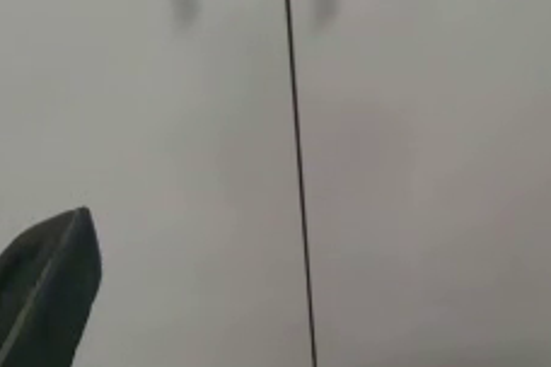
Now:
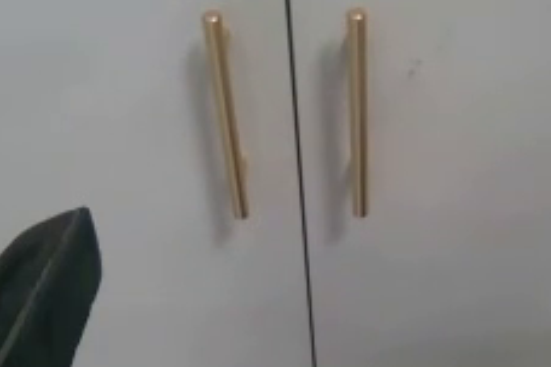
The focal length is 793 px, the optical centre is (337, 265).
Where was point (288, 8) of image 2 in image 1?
out of view
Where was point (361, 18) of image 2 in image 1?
out of view
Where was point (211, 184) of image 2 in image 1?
out of view
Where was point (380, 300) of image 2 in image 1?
[382, 113]
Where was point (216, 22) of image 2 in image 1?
out of view
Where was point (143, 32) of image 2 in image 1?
out of view
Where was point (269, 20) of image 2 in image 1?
out of view
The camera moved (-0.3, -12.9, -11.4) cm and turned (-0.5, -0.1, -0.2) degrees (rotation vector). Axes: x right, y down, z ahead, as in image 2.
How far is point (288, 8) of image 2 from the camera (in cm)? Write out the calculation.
Same point in image 1: out of view, so can't triangulate
Depth by eye ~ 44.7 cm
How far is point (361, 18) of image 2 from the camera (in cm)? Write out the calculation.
Same point in image 1: out of view, so can't triangulate
Depth by eye ~ 42.1 cm
